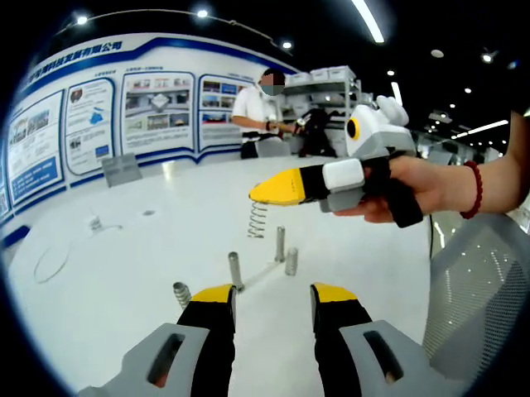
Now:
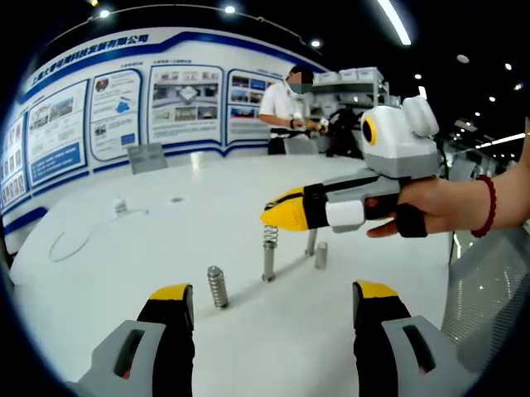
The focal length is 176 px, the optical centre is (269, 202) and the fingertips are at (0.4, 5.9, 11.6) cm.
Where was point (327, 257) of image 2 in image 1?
[298, 263]
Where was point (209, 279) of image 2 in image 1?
[176, 296]
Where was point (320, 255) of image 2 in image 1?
[291, 261]
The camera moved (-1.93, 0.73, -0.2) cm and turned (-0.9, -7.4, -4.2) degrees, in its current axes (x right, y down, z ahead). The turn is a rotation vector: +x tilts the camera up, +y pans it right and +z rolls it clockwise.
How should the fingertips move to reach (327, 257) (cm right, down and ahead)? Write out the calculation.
In image 1: (298, 263)
Lens distortion: too large to triangulate
Depth by eye ≈ 25.3 cm
Right of the camera ≈ 9.0 cm
Down from the camera ≈ 8.6 cm
Offset = (right, down, depth) - fingertips = (9.0, 8.6, 25.3) - (0.4, 5.9, 11.6) = (8.6, 2.7, 13.7) cm
If I closed now, would that point be between the fingertips? no
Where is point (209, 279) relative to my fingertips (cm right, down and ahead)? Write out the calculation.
In image 1: (176, 296)
Lens distortion: too large to triangulate
Depth by eye ≈ 14.8 cm
Right of the camera ≈ -5.6 cm
Down from the camera ≈ 7.3 cm
Offset = (right, down, depth) - fingertips = (-5.6, 7.3, 14.8) - (0.4, 5.9, 11.6) = (-6.0, 1.4, 3.2) cm
If I closed now, would that point be between the fingertips? no
